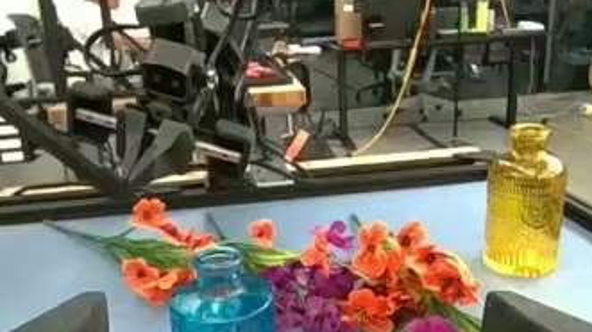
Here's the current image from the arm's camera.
Operator: Would the yellow vase at column 530, row 174 sit on the left once the photo is rotated through 180 degrees?
Robot: Yes
Operator: With y growing downward, would a filter keeping objects whose y is smaller than the y of the blue vase at column 219, row 306 keep the yellow vase at column 530, row 174?
Robot: Yes
Operator: If motion from the blue vase at column 219, row 306's position to the yellow vase at column 530, row 174's position continued one more equal step, would it end up to the left or right of the yellow vase at column 530, row 174?
Robot: Right
